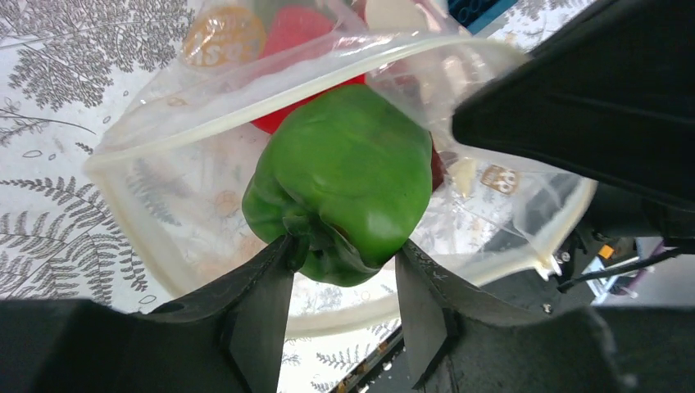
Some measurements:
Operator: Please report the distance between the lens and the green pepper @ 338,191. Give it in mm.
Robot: 120 mm
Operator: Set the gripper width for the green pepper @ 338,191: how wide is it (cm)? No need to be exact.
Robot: 6 cm
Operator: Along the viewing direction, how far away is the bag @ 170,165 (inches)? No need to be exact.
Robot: 9 in
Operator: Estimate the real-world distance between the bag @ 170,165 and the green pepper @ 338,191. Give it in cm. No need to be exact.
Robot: 16 cm
